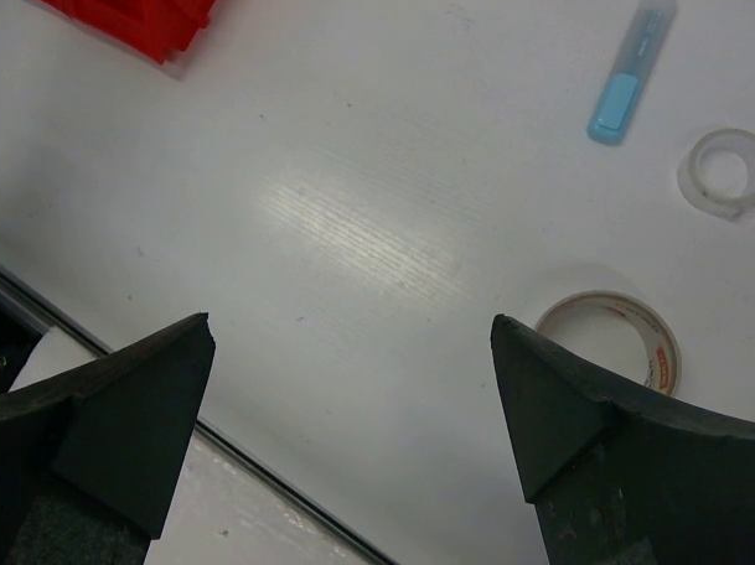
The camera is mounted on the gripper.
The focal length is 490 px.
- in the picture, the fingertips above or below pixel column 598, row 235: below
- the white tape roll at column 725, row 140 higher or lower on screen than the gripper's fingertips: higher
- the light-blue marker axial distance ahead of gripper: 11 inches
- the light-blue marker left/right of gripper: right
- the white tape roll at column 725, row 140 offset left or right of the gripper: 10 inches to the right
